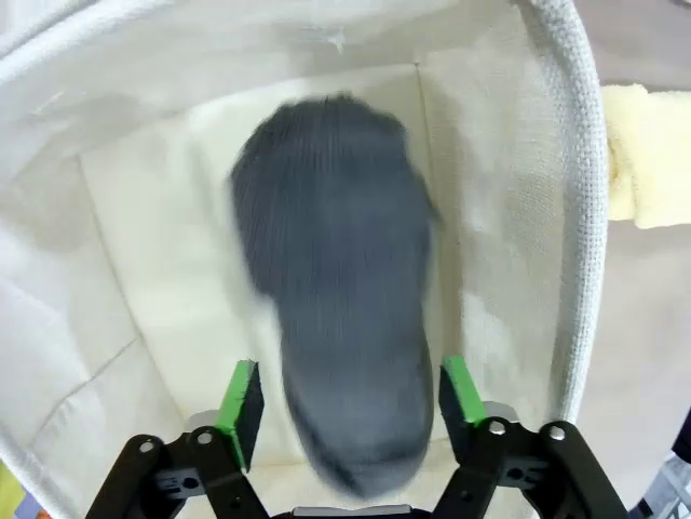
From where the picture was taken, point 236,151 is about 19.7 centimetres away.
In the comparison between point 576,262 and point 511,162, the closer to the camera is point 576,262.
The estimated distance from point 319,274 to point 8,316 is 14.4 centimetres.
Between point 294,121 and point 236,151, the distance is 7.7 centimetres.
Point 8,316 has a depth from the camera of 12.9 centimetres.
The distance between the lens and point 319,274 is 14.2 centimetres.
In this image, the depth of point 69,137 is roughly 14.8 centimetres.
